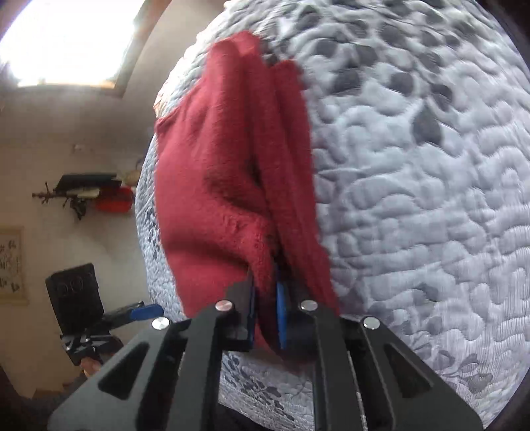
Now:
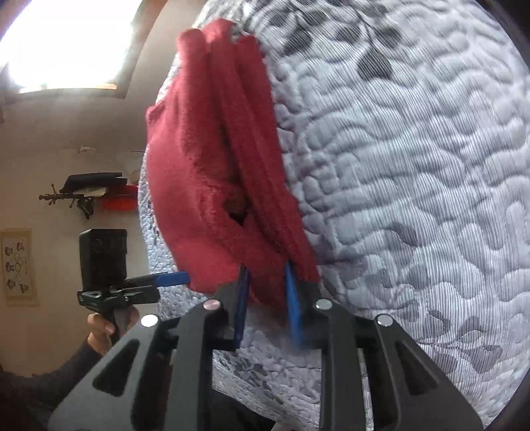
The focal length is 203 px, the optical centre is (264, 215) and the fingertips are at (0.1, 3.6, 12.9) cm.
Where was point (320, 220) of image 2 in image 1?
[353, 276]
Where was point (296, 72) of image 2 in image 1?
[346, 118]
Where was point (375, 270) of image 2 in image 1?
[401, 322]
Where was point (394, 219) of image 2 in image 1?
[423, 281]
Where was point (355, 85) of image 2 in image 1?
[407, 147]
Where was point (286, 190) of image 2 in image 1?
[318, 239]
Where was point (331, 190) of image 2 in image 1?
[370, 251]
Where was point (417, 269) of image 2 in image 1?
[434, 319]
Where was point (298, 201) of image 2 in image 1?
[330, 253]
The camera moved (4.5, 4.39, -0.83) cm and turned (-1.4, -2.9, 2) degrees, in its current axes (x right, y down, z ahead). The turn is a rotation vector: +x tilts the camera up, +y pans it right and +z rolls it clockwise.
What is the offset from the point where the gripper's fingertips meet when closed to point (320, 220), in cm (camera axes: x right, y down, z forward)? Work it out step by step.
In image 1: (353, 276)
Lens distortion: too large to triangulate
Estimated depth ≈ 16.5 cm
Right of the camera = (x − centre x) × depth / focal length = (320 − 264) × 16.5 / 203 = 4.6 cm
Down from the camera = (y − centre y) × depth / focal length = (220 − 215) × 16.5 / 203 = 0.4 cm
From the fingertips = (right, down, depth) − fingertips = (4.6, 0.4, 16.5) − (0.1, 3.6, 12.9) = (4.5, -3.2, 3.6) cm
Would the fingertips close on that exact spot? no
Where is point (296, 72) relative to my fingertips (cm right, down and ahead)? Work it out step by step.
In image 1: (346, 118)
Lens distortion: large, but it mostly cancels out here
Corrected for the turn = (346, 118) rotated by (1.4, 2.9, -2) degrees = (356, 107)
Disparity in x = 356 − 296 = 60 px
Pixels from centre = 356 − 264 = 92 px
Depth = (focal length × move right − pixels from centre × move ahead) / disparity = (203 × 4.5 − 92 × (-0.83)) / 60 = (913.5 − (-76.36)) / 60 = 989.86 / 60 = 16.5 cm
Right of the camera ≈ 3.3 cm
Down from the camera ≈ -14.4 cm
From the fingertips = (right, down, depth) − fingertips = (3.3, -14.4, 16.5) − (0.1, 3.6, 12.9) = (3.2, -18.0, 3.6) cm
Would the fingertips close on that exact spot? no
